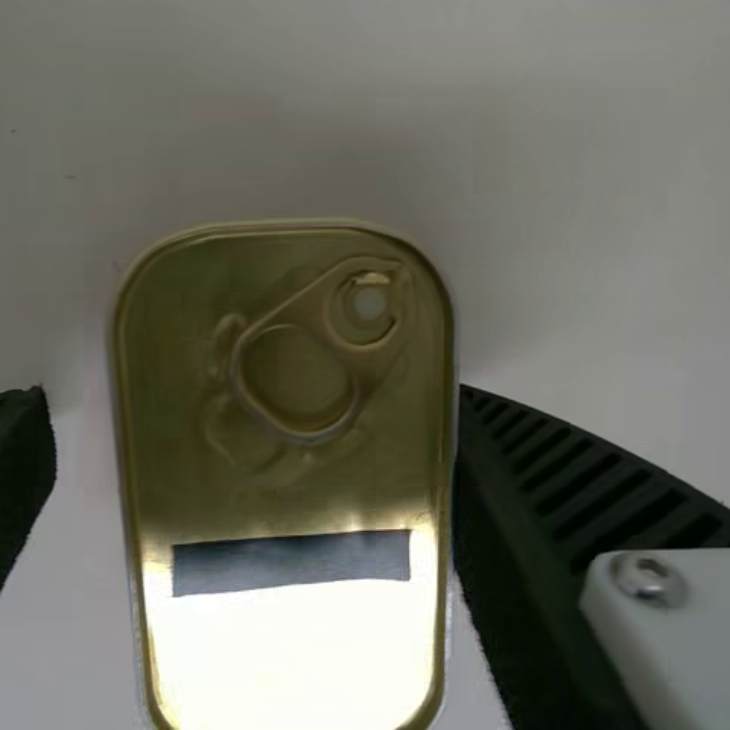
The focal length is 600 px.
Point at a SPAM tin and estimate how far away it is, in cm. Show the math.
Position in the image: (285, 487)
Endpoints: (120, 476), (450, 476)
Size in pixels = 450 - 120 = 330 px
Physical size ~ 5.7 cm
Distance from the camera = focal length * physical size / size in pixels = 600 * 5.7 / 330 = 10.4 cm
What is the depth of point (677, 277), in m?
0.15
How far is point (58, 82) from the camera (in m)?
0.13
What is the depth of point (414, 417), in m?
0.10
